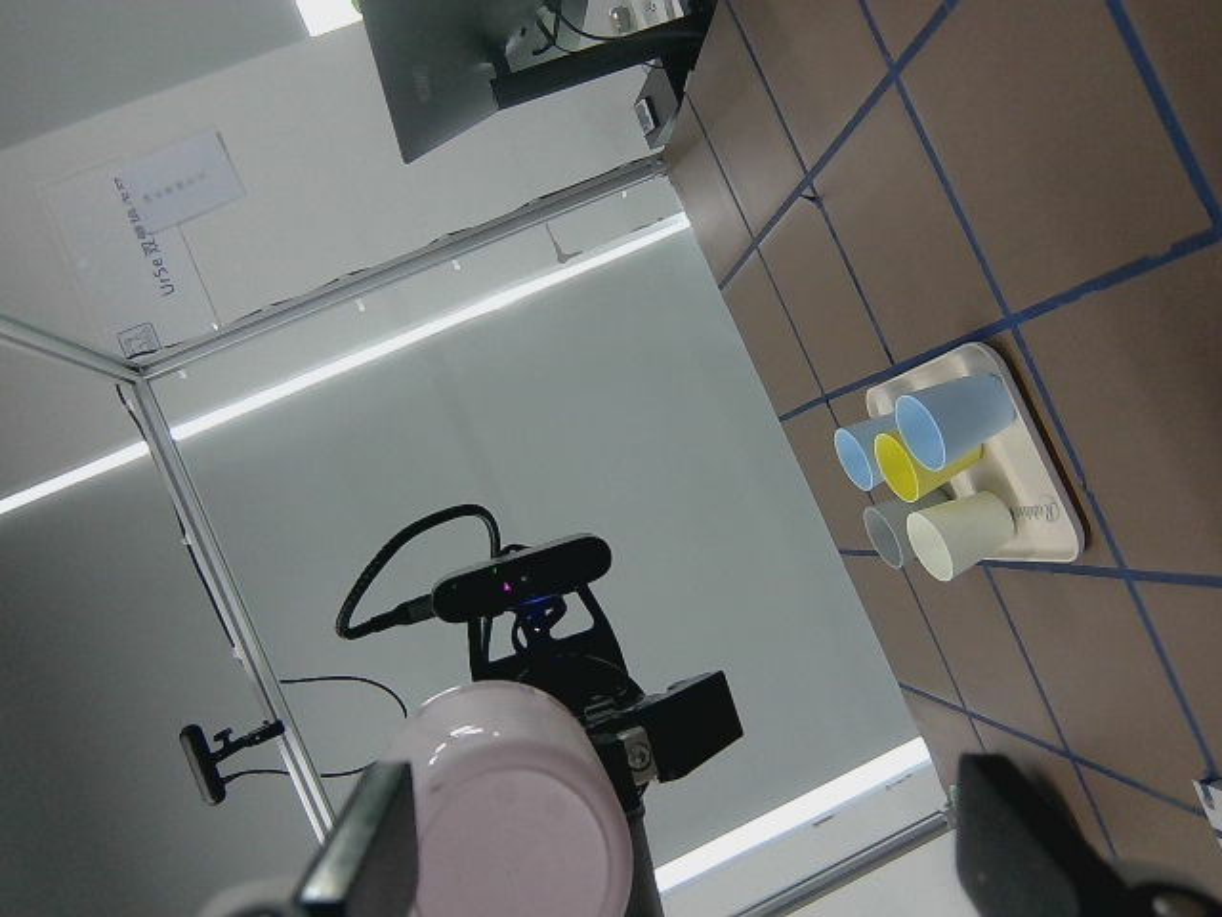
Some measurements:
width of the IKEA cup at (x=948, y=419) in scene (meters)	0.065
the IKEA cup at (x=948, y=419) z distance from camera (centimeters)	78.7
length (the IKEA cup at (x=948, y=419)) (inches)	4.0
